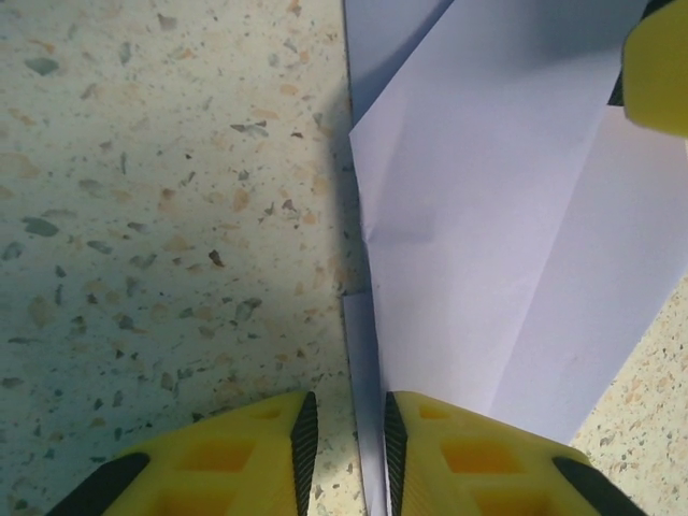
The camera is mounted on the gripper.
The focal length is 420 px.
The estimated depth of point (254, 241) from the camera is 8.4 centimeters.
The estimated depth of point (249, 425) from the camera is 7.2 centimeters.
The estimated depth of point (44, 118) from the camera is 6.9 centimeters.
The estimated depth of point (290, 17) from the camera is 8.0 centimeters.
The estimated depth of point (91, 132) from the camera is 7.2 centimeters.
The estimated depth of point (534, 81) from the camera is 9.6 centimeters.
